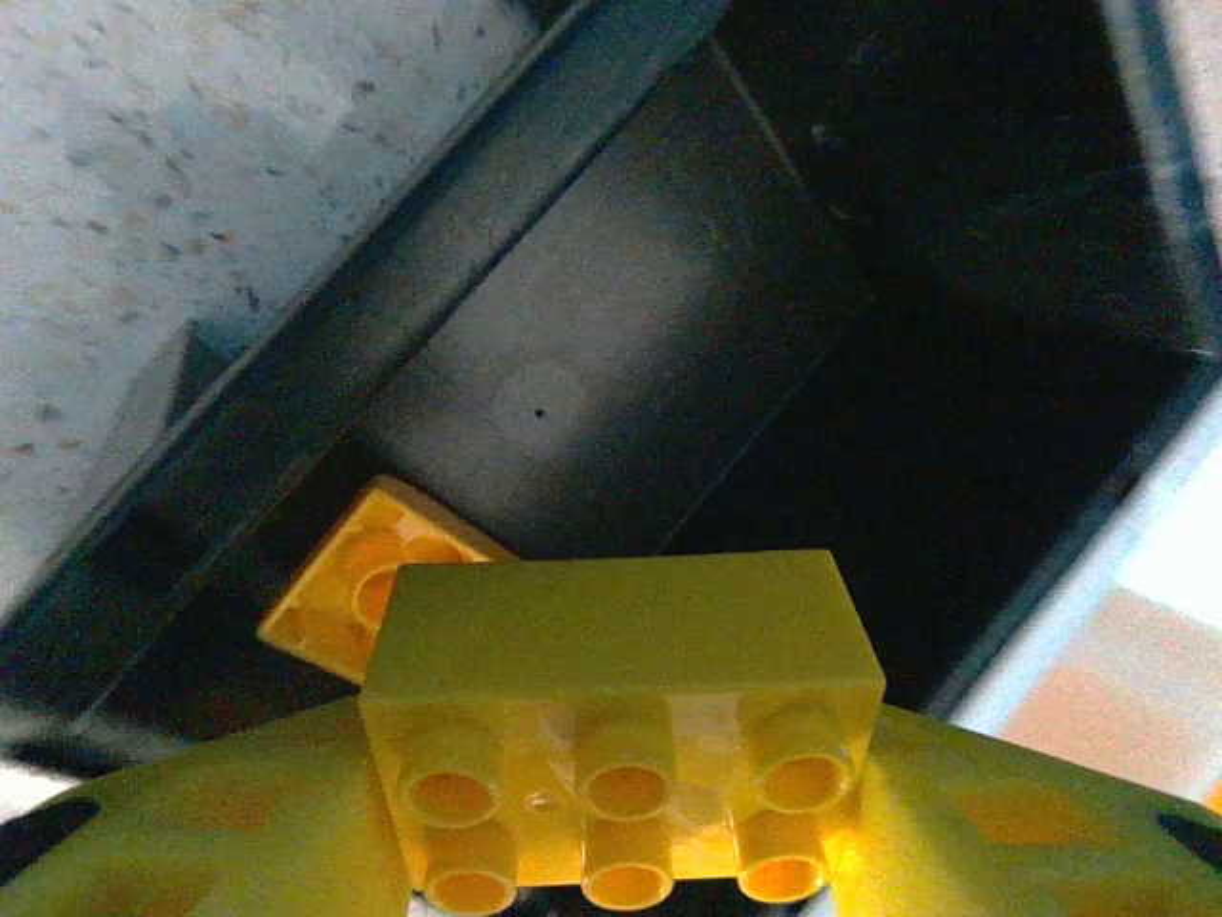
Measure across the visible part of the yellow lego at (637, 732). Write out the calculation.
Physical span ≈ 4.9 cm
Opposite edges: (370, 744), (872, 723)
Span in the image = √((872 − 370)² + (744 − 723)²) = 502 px
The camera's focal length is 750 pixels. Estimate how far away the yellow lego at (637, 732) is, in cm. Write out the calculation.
Depth = focal length × physical span ÷ span in the image = 750 × 4.9 ÷ 502 = 7.3 cm
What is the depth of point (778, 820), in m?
0.078
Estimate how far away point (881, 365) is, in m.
0.172
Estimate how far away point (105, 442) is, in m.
0.123
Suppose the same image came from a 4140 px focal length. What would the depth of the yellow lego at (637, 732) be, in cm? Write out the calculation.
Depth = focal length × physical span ÷ span in the image = 4140 × 4.9 ÷ 502 = 40.4 cm
